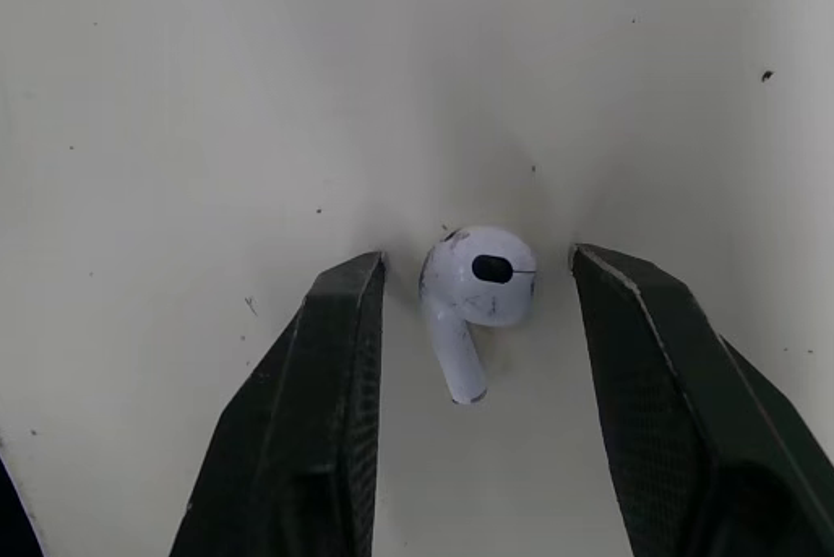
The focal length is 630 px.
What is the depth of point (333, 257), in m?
0.10
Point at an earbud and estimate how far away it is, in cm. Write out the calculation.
Pixel: (476, 296)
Endpoints: (437, 360), (505, 230)
Apparent span = √((505 − 437)² + (360 − 230)²) = 147 px
Physical span ≈ 2.4 cm
Distance from the camera = focal length × physical span / apparent span = 630 × 2.4 / 147 = 10.3 cm
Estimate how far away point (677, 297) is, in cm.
7.4
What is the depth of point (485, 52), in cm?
9.6
